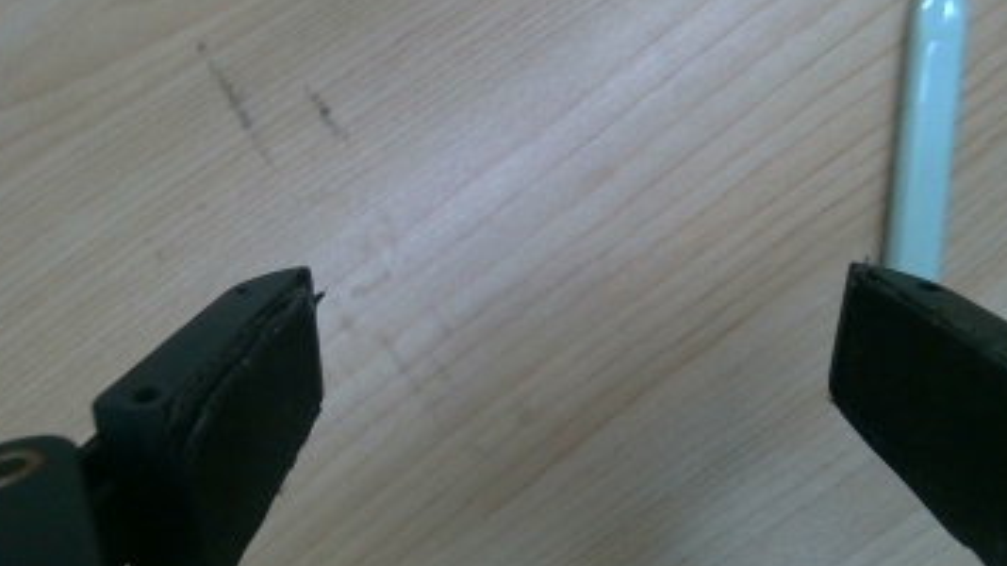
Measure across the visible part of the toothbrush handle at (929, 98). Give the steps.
True size: about 1.4 cm
Opposite edges: (901, 95), (957, 101)
Size in pixels = sqrt((957 - 901)^2 + (101 - 95)^2) = 56 px
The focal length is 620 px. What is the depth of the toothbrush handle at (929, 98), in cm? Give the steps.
Distance from the camera = focal length * true size / size in pixels = 620 * 1.4 / 56 = 15.5 cm
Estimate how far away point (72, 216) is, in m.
0.180
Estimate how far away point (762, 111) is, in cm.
16.5
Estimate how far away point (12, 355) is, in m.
0.181
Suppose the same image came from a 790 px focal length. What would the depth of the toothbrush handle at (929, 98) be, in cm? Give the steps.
Distance from the camera = focal length * true size / size in pixels = 790 * 1.4 / 56 = 19.8 cm
